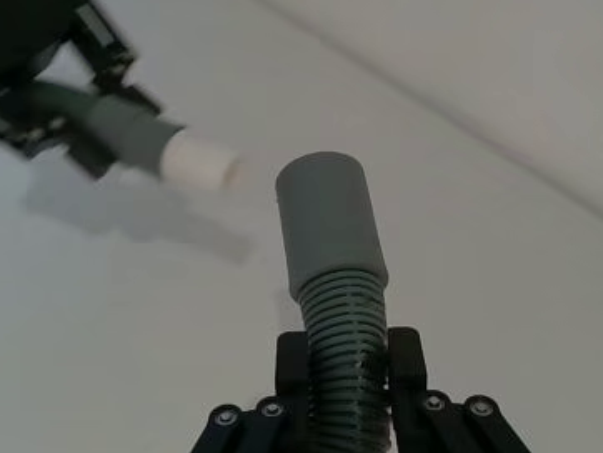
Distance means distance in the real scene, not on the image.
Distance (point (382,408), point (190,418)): 6 inches.
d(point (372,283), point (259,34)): 18 inches.
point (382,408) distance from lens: 6 inches.
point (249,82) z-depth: 21 inches.
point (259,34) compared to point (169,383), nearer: Point (169,383).
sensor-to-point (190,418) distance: 12 inches.
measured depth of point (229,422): 6 inches.
